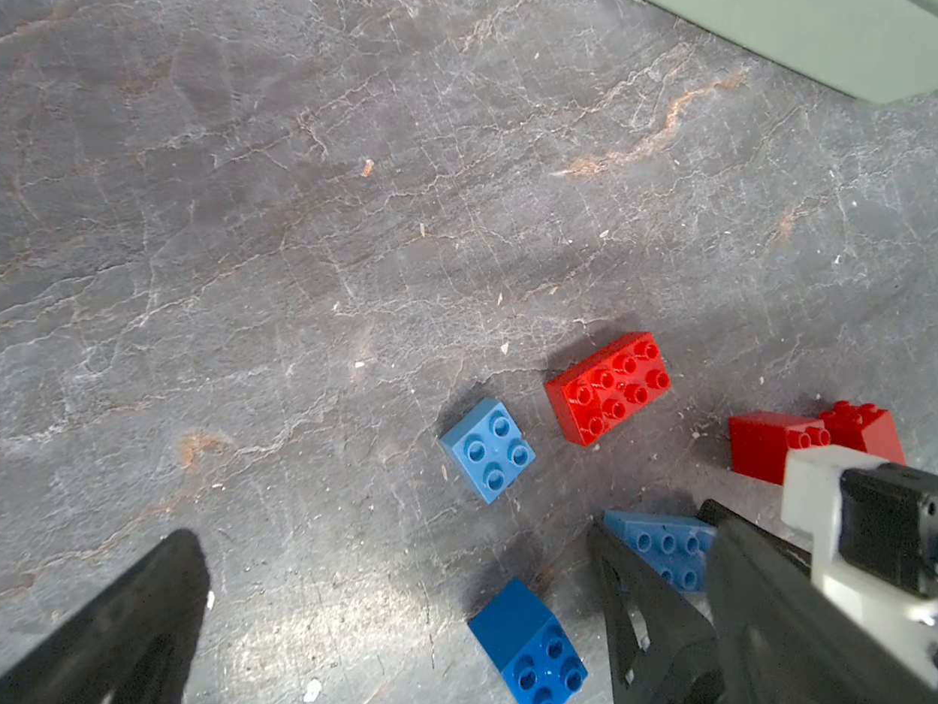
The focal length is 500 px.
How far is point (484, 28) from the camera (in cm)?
27.7
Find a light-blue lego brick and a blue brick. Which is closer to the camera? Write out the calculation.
Light-blue lego brick: at (668, 542), depth: about 26.6 cm
Blue brick: at (518, 632), depth: about 22.7 cm
Depths: 22.7 < 26.6
Closer: blue brick
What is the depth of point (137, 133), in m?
0.213
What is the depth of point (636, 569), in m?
0.241
